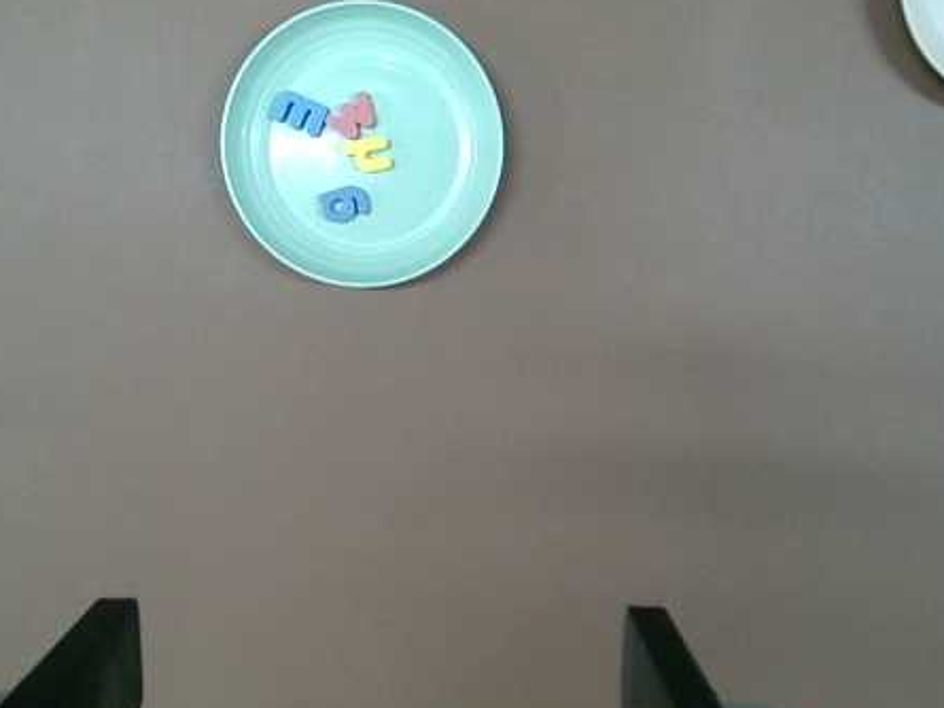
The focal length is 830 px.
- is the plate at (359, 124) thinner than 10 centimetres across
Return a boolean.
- false
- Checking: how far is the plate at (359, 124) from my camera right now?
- approximately 59.5 centimetres
